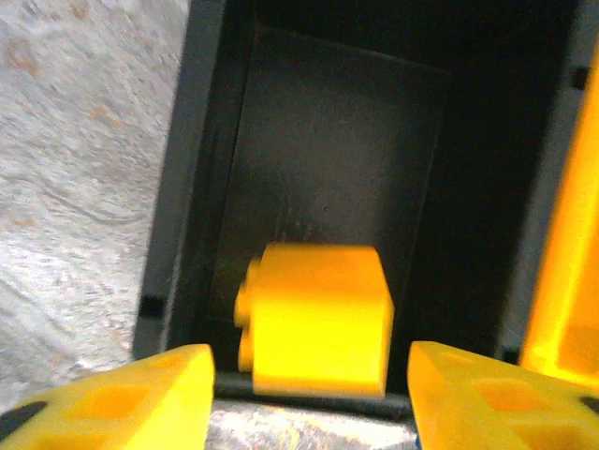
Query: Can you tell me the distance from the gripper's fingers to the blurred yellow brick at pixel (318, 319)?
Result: 20 millimetres
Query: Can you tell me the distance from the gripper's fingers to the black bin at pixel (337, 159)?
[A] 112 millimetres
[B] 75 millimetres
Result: A
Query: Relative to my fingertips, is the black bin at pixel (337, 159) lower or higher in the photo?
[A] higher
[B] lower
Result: A
